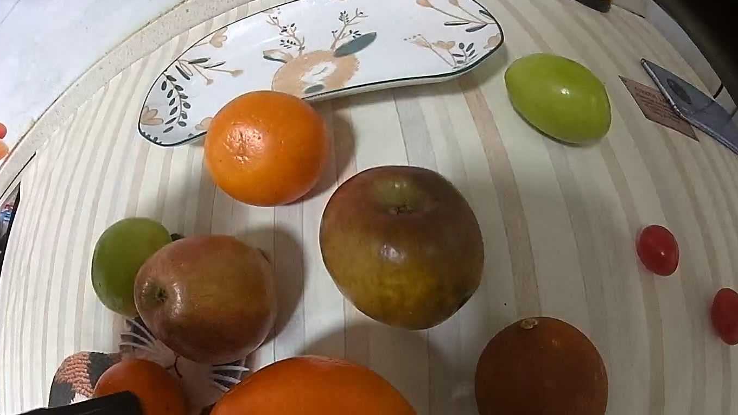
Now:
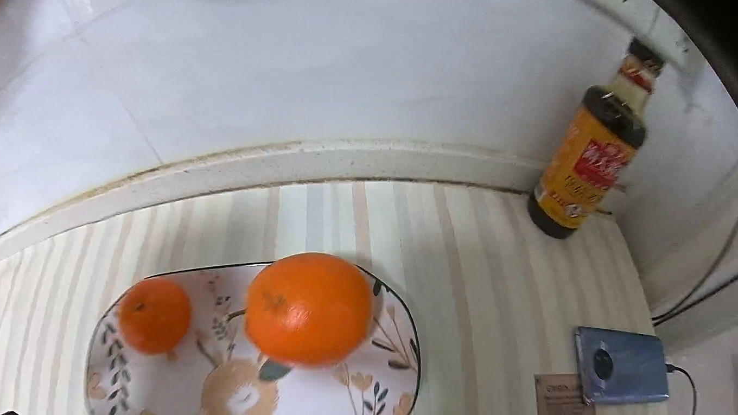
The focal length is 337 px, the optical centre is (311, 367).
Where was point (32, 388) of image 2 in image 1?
[81, 186]
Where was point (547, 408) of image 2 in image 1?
[644, 104]
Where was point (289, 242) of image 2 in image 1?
out of view
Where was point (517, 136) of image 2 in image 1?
out of view
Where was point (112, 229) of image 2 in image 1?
[169, 46]
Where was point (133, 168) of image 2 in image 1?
out of view
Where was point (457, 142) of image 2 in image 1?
out of view
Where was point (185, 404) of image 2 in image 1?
hidden
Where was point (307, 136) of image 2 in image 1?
out of view
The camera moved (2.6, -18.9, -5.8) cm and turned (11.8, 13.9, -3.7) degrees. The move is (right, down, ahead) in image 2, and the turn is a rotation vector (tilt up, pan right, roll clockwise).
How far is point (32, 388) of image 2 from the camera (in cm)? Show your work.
Same point in image 1: (81, 186)
Lens distortion: too large to triangulate
Depth by eye ≈ 29.1 cm
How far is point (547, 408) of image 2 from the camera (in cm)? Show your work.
Same point in image 1: (644, 104)
Lens distortion: too large to triangulate
Depth by eye ≈ 23.5 cm
